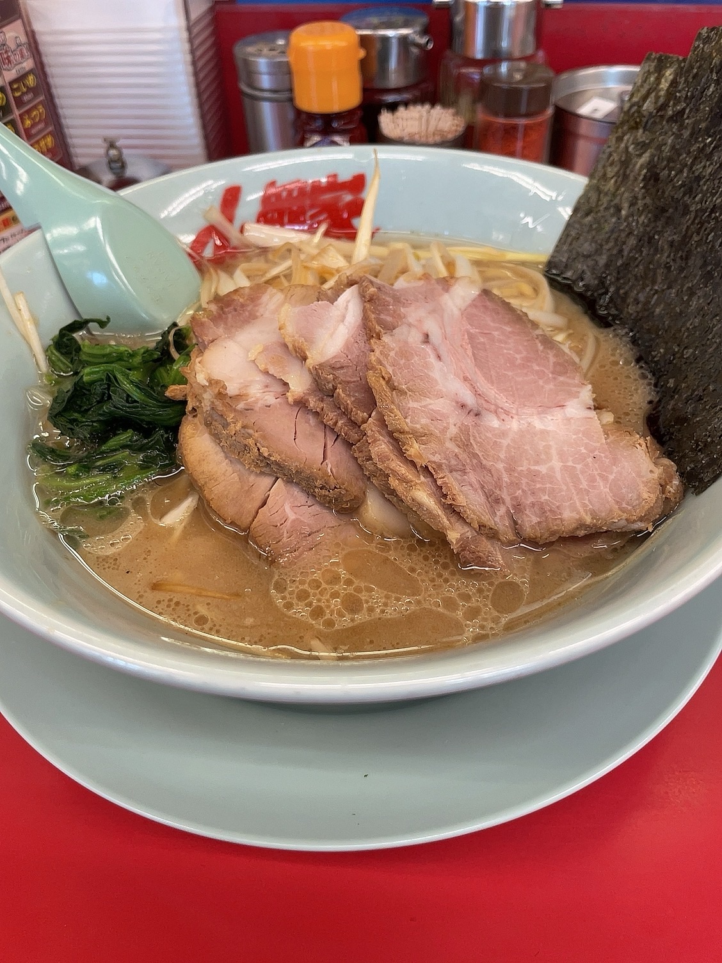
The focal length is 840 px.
Operator: What distance is the stainless shaker lid near (392, 45) from the camera at (centimetres)? Reply in plain English.
Robot: That's 59.7 cm.
Operator: what is distance of the red chili powder jar near (515, 111) to the camera
Give it in centimetres. Reply in plain English.
Robot: It's roughly 58.6 cm from the lens.
Operator: How far off is the metal canister near (265, 89) from whoever took this picture (centimetres)? Reply in plain English.
Robot: Its depth is about 62.5 cm.
Operator: quick q: the orange bottle cap near (326, 66) farther from cam than pixel (148, 572)? Reply YES or NO.
Robot: YES
